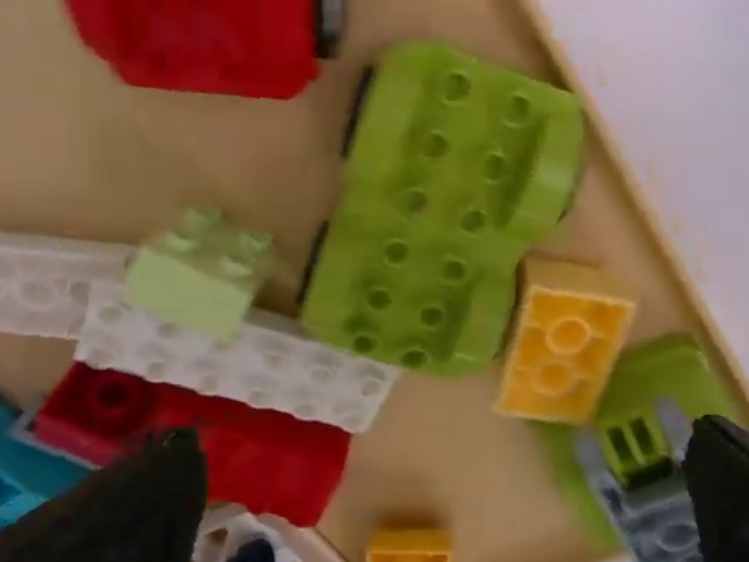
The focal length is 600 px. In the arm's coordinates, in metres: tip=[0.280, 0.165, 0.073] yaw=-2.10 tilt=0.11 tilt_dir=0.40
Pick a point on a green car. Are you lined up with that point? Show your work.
Green car: at (432, 216)
Where the gripper would land: (468, 257)
Gap right in the picture ≈ -0.011 m
Gap up in the picture ≈ 0.012 m
Picture right, in the arm's axes = (cos(yaw), sin(yaw)) = (cos(-2.10), sin(-2.10)) = (-0.505, -0.863)
Picture up, in the arm's axes = (-sin(yaw), cos(yaw)) = (0.863, -0.505)
Move = gap right × picture right + gap up × picture up = -0.011 × (-0.505, -0.863) + 0.012 × (0.863, -0.505) = (0.016, 0.003) m
Goal = tip + move = (0.280, 0.165) + (0.016, 0.003) = (0.296, 0.168) m
Distance to move = √(0.016² + 0.003²) = 0.016 m
Lined up (within 0.02 m)? 0.016 < 0.02, so yes
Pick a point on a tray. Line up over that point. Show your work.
Tray: at (477, 471)
Where the gripper would land: (468, 257)
Gap right in the picture ≈ 0.003 m
Gap up in the picture ≈ -0.106 m
Picture right, in the arm's axes = (cos(yaw), sin(yaw)) = (cos(-2.10), sin(-2.10)) = (-0.505, -0.863)
Picture up, in the arm's axes = (-sin(yaw), cos(yaw)) = (0.863, -0.505)
Move = gap right × picture right + gap up × picture up = 0.003 × (-0.505, -0.863) + (-0.106) × (0.863, -0.505) = (-0.093, 0.051) m
Goal = tip + move = (0.280, 0.165) + (-0.093, 0.051) = (0.187, 0.216) m
Distance to move = √((-0.093)² + 0.051²) = 0.106 m
Already lined up (within 0.02 m)? 0.106 ≥ 0.02, so no
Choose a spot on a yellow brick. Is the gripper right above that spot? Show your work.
Yellow brick: at (564, 342)
Where the gripper would land: (468, 257)
Gap right in the picture ≈ 0.029 m
Gap up in the picture ≈ -0.029 m
Picture right, in the arm's axes = (cos(yaw), sin(yaw)) = (cos(-2.10), sin(-2.10)) = (-0.505, -0.863)
Picture up, in the arm's axes = (-sin(yaw), cos(yaw)) = (0.863, -0.505)
Move = gap right × picture right + gap up × picture up = 0.029 × (-0.505, -0.863) + (-0.029) × (0.863, -0.505) = (-0.040, -0.010) m
Goal = tip + move = (0.280, 0.165) + (-0.040, -0.010) = (0.240, 0.155) m
Distance to move = √((-0.040)² + (-0.010)²) = 0.041 m
Lined up (within 0.02 m)? 0.041 ≥ 0.02, so no
